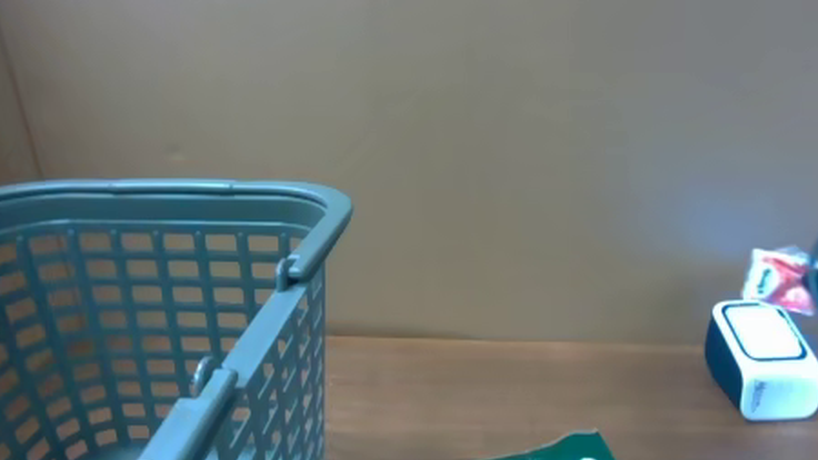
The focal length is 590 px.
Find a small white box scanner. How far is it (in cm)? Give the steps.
Pixel: (762, 359)
Endpoints: (723, 302), (797, 419)
Apparent size = sqrt((797 - 723)^2 + (419 - 302)^2) = 138 px
Physical size: about 14.5 cm
Depth = focal length * physical size / apparent size = 590 * 14.5 / 138 = 62.0 cm
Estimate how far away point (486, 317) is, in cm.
78.0
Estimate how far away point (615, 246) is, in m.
0.724
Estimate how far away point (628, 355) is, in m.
0.748
